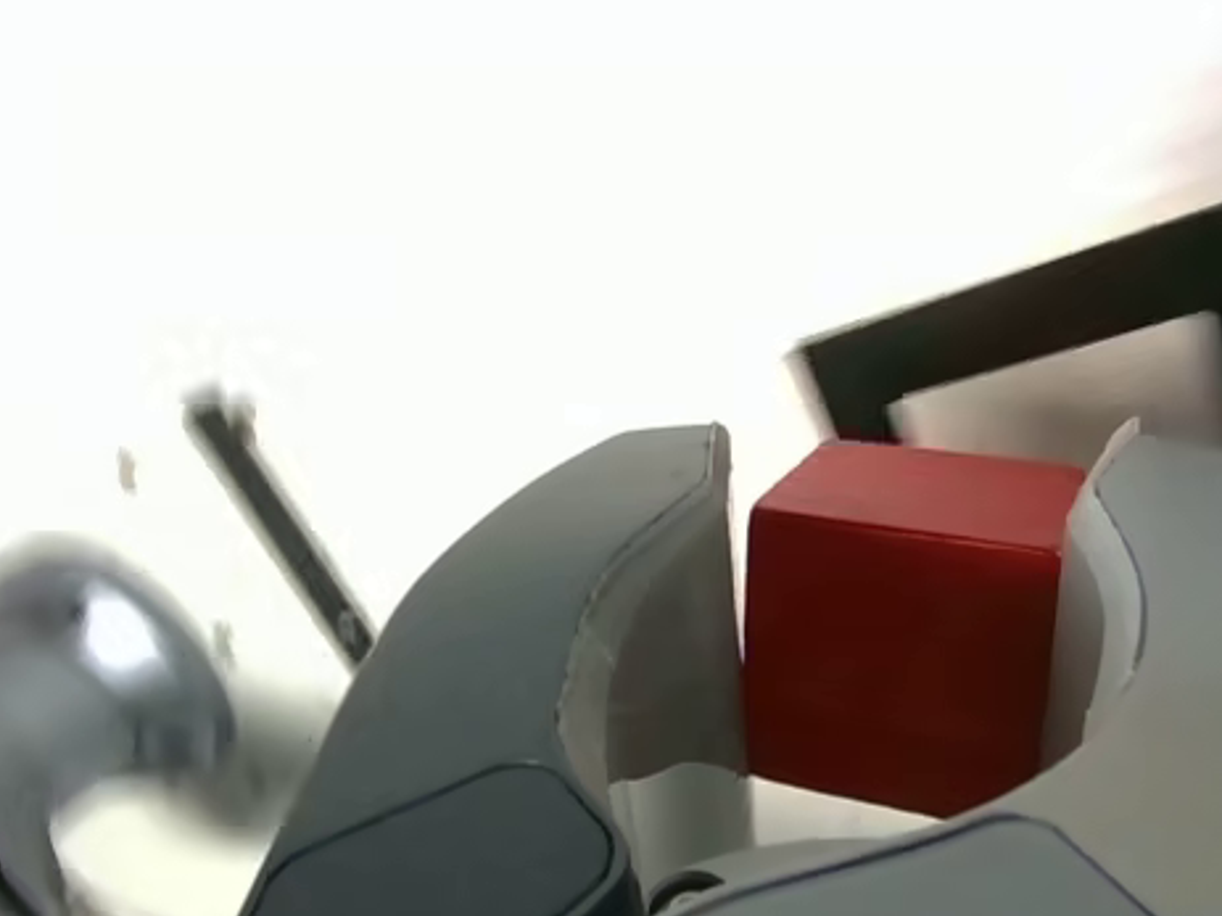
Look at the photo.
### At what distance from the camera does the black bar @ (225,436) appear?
303 mm.

